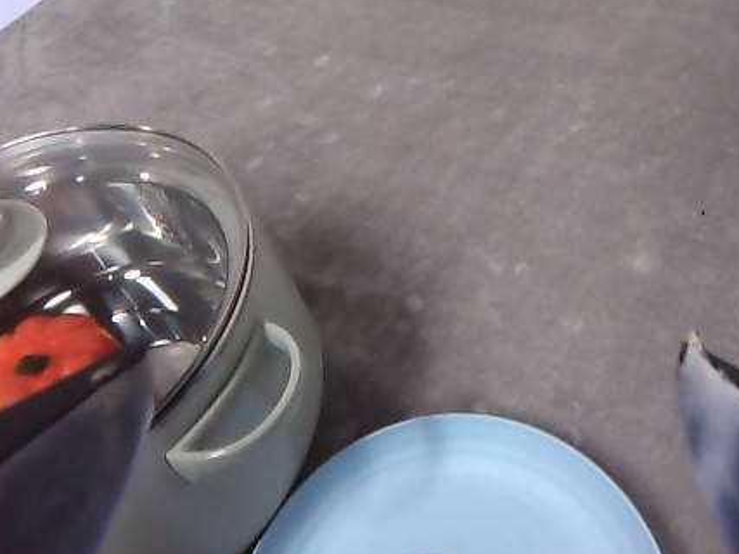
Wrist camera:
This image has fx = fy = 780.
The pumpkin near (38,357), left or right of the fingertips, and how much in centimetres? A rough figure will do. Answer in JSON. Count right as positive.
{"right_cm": -18}

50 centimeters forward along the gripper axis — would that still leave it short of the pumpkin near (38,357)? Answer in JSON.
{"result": false}

